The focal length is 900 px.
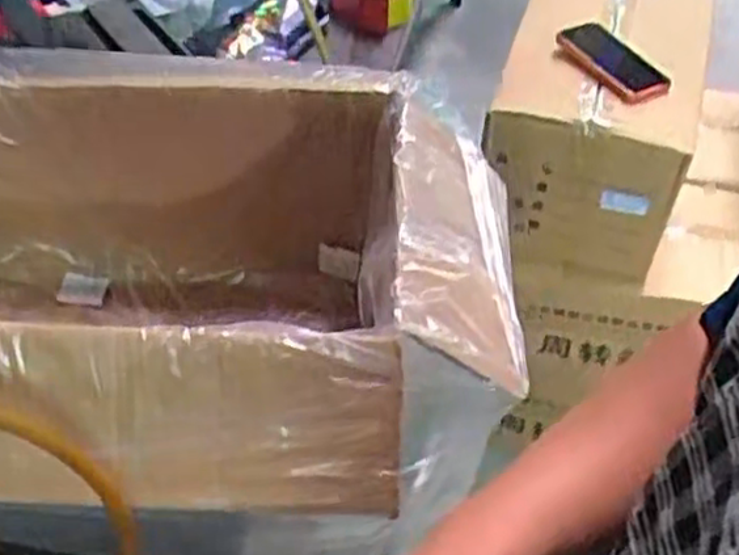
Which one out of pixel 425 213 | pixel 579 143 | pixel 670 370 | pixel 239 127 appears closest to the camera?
pixel 670 370

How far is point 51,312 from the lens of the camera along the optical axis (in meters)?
0.838

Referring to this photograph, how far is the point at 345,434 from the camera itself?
1.881 feet

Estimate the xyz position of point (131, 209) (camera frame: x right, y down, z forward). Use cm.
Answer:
(-22.5, -6.4, 84.3)

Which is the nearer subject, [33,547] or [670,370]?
[670,370]

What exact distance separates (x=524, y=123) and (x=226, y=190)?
1.379 ft

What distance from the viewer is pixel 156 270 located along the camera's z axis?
2.838ft

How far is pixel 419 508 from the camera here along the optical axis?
625 mm

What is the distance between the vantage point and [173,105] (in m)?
0.738

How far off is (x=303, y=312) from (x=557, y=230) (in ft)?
1.449

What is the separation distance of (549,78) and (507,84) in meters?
0.052

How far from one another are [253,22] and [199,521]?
0.742 meters

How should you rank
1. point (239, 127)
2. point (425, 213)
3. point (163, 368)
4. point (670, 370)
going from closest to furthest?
point (670, 370) → point (163, 368) → point (425, 213) → point (239, 127)

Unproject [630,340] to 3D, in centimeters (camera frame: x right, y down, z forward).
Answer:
(36.1, 8.8, 125.0)

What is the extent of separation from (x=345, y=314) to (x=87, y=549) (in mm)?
340

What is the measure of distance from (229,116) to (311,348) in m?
0.266

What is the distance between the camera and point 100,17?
1.117m

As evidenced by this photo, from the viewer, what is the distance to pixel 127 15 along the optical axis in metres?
1.154

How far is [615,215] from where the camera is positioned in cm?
115.2

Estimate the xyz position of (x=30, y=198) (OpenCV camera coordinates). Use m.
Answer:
(-0.320, -0.074, 0.840)

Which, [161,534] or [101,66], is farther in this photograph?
[101,66]

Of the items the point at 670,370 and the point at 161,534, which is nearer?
the point at 670,370

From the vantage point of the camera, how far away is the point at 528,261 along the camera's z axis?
1.188 metres
